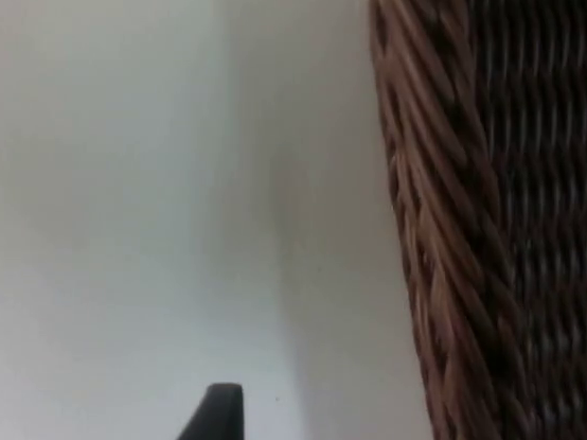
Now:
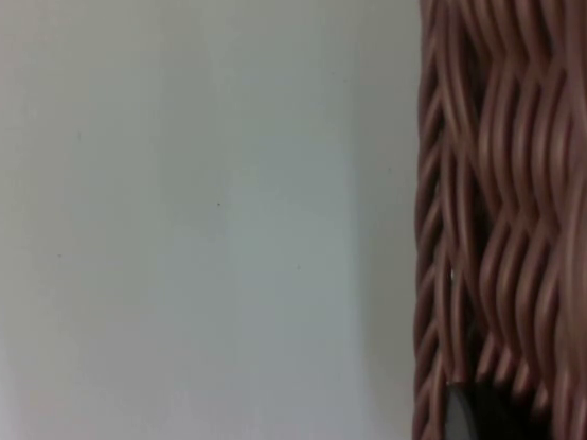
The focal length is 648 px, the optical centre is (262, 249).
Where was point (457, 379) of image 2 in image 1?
moved
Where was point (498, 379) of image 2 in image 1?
moved
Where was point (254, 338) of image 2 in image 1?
out of view
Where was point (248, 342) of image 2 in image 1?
out of view
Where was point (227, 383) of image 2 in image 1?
out of view
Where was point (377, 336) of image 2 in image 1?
out of view
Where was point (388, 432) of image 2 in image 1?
out of view
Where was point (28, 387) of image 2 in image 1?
out of view
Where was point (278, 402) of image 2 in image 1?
out of view
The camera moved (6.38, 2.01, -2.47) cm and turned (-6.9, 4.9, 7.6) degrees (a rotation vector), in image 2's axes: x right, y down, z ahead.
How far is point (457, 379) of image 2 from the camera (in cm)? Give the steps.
Match in image 1: it moved, so can't triangulate
Depth ~ 14.1 cm
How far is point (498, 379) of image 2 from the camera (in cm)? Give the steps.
Match in image 1: it moved, so can't triangulate
Depth ~ 12.8 cm
